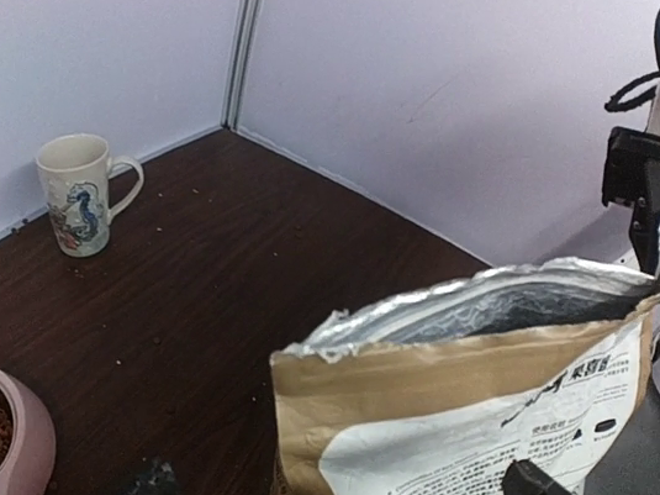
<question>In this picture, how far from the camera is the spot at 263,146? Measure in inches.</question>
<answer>32.4 inches.</answer>
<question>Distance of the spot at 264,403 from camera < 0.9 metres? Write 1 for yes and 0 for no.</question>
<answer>1</answer>
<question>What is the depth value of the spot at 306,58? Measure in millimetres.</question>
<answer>753 millimetres.</answer>
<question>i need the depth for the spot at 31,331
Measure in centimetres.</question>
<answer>38.3 centimetres.</answer>
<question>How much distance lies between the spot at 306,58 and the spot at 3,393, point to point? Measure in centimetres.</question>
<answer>72.8 centimetres.</answer>
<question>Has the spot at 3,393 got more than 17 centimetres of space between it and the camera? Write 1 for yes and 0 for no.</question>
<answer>1</answer>
